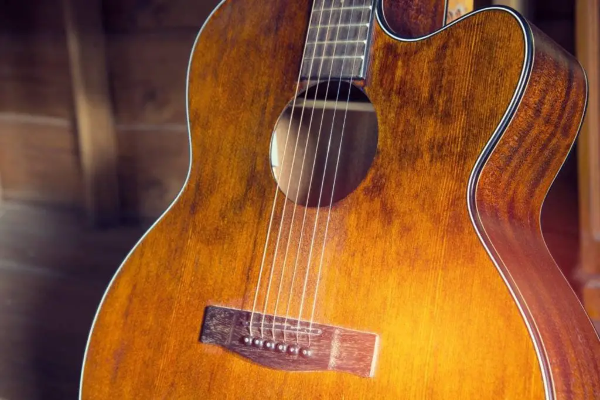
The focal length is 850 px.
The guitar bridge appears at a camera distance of 64 cm.
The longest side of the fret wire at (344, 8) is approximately 5 cm.
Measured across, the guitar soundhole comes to 9 cm.
